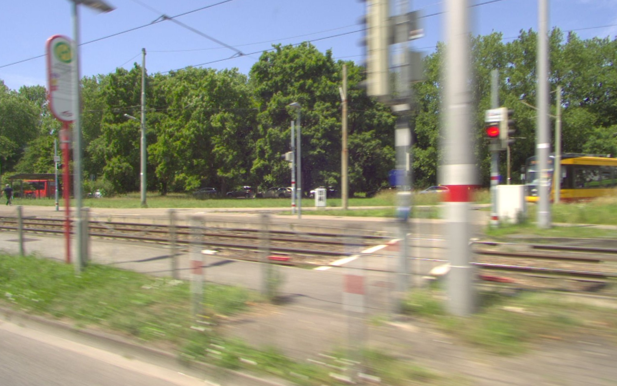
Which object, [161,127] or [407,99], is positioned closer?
[407,99]

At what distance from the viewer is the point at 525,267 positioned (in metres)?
7.50

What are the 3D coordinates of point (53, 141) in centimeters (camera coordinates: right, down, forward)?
(-5056, -980, 7961)

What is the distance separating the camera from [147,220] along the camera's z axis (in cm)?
1738

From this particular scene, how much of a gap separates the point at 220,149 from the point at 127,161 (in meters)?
13.4

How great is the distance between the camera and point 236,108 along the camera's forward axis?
43.4 meters

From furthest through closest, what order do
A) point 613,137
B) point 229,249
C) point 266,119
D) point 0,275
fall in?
point 613,137, point 266,119, point 229,249, point 0,275

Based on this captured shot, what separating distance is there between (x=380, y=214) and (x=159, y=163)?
3961cm

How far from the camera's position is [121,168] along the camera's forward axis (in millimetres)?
44994

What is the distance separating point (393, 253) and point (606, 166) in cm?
3169

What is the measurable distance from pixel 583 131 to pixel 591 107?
594 centimetres

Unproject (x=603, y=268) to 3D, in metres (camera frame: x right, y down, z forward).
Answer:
(5.62, 1.37, 7.56)

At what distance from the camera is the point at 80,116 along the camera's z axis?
5791 mm

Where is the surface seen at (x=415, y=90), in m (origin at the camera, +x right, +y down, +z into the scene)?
(1.38, -1.27, 5.15)

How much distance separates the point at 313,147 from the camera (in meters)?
39.2

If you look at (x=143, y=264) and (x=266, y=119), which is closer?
(x=143, y=264)

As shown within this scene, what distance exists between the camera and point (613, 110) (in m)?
57.6

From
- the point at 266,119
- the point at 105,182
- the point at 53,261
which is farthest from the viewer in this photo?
the point at 105,182

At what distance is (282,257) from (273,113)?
36806 mm

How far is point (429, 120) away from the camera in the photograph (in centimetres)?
6440

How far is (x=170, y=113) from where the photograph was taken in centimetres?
4200

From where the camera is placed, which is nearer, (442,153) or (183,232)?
(183,232)

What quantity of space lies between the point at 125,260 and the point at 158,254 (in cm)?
73
